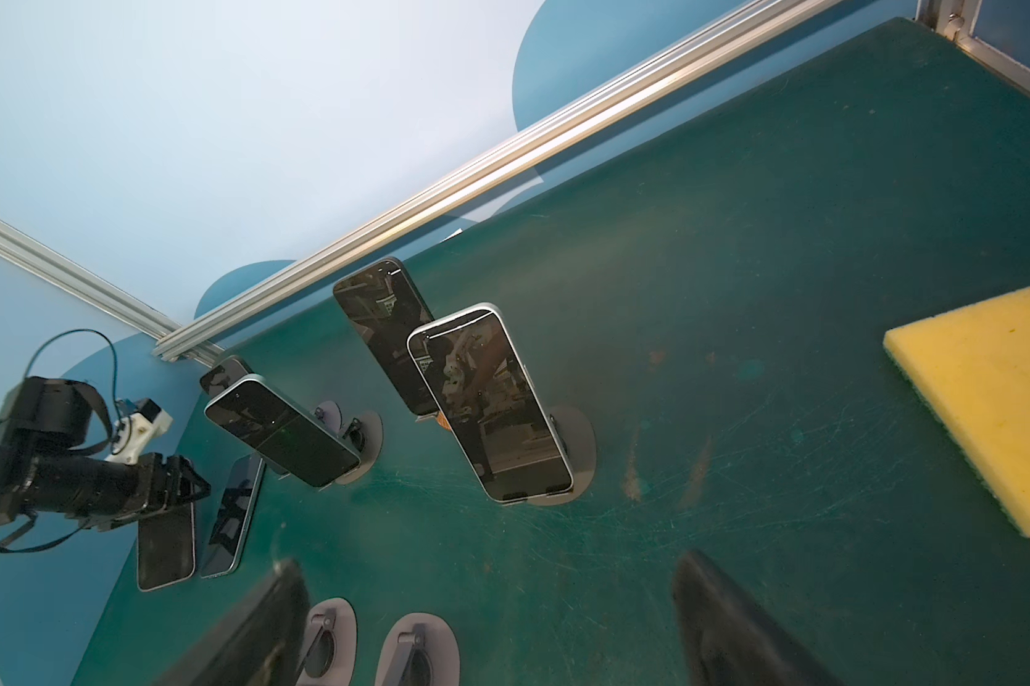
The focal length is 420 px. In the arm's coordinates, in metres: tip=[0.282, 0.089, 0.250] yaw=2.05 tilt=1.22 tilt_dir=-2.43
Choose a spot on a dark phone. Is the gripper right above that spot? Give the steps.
Dark phone: at (381, 301)
Where the gripper would land: (680, 654)
Error right in the image ~ -0.146 m
Error up in the image ~ 0.226 m
Image right, in the arm's axes = (cos(yaw), sin(yaw)) = (cos(2.05), sin(2.05)) = (-0.461, 0.887)
Image up, in the arm's axes = (-sin(yaw), cos(yaw)) = (-0.887, -0.461)
Move = error right * image right + error up * image up = -0.146 * (-0.461, 0.887) + 0.226 * (-0.887, -0.461) = (-0.133, -0.234) m
Goal = tip + move = (0.282, 0.089) + (-0.133, -0.234) = (0.149, -0.145) m
Distance to move = sqrt((-0.133)**2 + (-0.234)**2) = 0.269 m
Lined up (within 0.02 m)? 0.269 >= 0.02, so no
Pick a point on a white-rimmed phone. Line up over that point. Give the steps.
White-rimmed phone: at (472, 368)
Where the gripper would land: (680, 654)
Error right in the image ~ -0.066 m
Error up in the image ~ 0.141 m
Image right, in the arm's axes = (cos(yaw), sin(yaw)) = (cos(2.05), sin(2.05)) = (-0.461, 0.887)
Image up, in the arm's axes = (-sin(yaw), cos(yaw)) = (-0.887, -0.461)
Move = error right * image right + error up * image up = -0.066 * (-0.461, 0.887) + 0.141 * (-0.887, -0.461) = (-0.095, -0.124) m
Goal = tip + move = (0.282, 0.089) + (-0.095, -0.124) = (0.187, -0.035) m
Distance to move = sqrt((-0.095)**2 + (-0.124)**2) = 0.156 m
Already lined up (within 0.02 m)? 0.156 >= 0.02, so no
